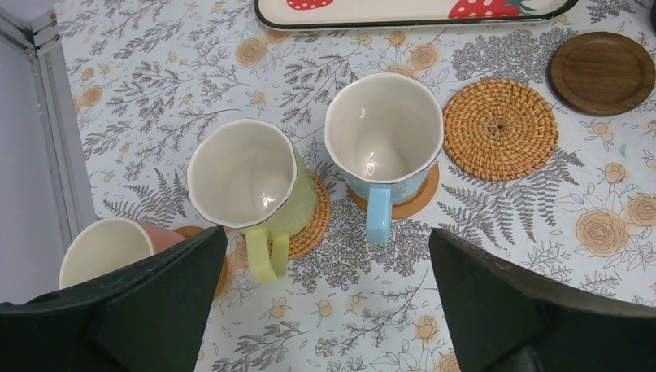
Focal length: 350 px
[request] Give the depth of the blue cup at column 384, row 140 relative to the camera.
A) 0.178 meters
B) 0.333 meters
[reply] B) 0.333 meters
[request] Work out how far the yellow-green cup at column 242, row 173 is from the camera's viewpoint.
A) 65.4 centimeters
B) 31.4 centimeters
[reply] B) 31.4 centimeters
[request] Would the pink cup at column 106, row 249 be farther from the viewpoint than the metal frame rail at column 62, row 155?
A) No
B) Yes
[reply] A) No
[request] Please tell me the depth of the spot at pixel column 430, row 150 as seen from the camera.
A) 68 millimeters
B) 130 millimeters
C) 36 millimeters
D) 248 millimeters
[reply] D) 248 millimeters
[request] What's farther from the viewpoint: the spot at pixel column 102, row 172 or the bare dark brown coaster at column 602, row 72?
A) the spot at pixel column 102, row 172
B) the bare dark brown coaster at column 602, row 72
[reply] A) the spot at pixel column 102, row 172
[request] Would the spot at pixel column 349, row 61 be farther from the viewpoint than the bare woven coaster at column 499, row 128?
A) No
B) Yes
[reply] B) Yes
